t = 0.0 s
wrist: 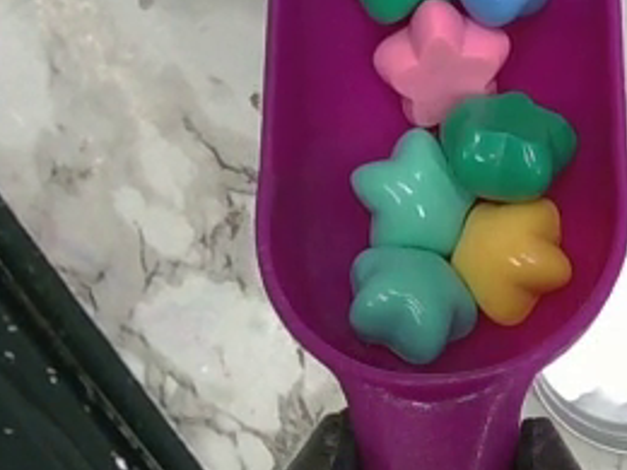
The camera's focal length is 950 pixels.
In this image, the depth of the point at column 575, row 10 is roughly 6.3 in.
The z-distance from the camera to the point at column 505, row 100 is 6.3 in.
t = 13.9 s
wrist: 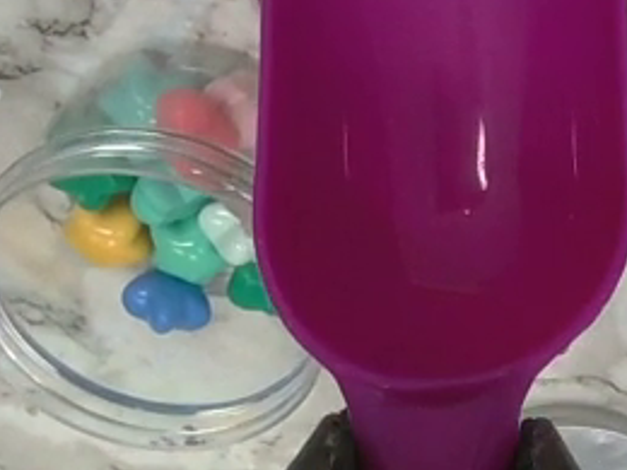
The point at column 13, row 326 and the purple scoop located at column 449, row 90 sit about 7.8 in from each other.
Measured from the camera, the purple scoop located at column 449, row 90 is 6.5 in away.
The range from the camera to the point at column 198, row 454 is 13.4 in.
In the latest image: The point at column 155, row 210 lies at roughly 10.0 in from the camera.
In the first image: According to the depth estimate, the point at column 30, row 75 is 12.0 in from the camera.
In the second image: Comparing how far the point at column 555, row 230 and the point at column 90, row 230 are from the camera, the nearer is the point at column 555, row 230.
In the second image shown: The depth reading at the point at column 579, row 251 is 5.5 in.
